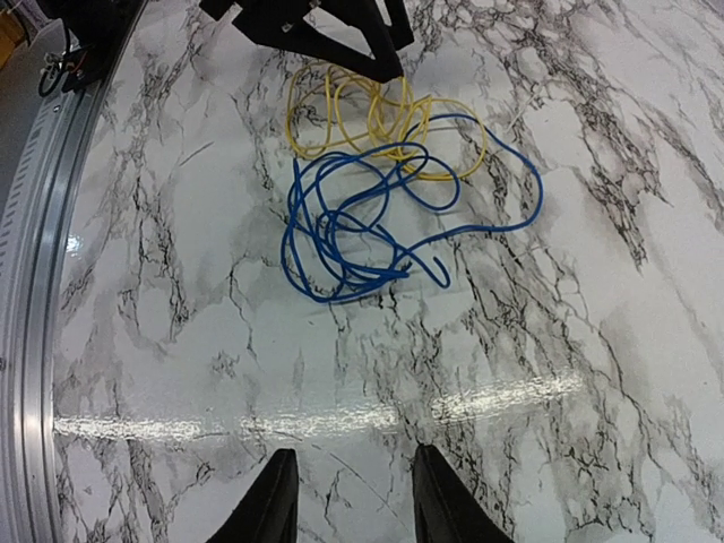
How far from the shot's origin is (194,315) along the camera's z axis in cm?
21.0

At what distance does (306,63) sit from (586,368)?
0.275 meters

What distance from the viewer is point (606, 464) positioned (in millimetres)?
149

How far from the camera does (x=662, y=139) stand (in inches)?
7.98

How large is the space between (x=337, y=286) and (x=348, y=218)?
0.129 ft

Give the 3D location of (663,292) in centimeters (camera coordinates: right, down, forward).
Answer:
(17.5, 1.4, 17.1)

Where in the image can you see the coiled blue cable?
(329, 238)

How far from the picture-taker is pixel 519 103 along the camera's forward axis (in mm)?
227

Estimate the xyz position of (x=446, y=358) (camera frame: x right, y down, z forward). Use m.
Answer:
(0.045, 0.043, 0.182)

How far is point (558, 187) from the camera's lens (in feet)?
0.665

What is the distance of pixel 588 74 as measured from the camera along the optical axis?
0.752 ft

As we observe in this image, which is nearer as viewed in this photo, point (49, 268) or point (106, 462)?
point (106, 462)

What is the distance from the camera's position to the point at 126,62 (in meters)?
0.324

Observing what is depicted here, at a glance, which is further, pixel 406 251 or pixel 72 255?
pixel 72 255

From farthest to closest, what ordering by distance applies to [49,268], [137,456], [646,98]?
1. [49,268]
2. [646,98]
3. [137,456]

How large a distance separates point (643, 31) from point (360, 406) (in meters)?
0.391

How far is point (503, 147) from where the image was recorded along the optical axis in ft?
0.709

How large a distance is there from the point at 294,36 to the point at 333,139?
7.6 centimetres
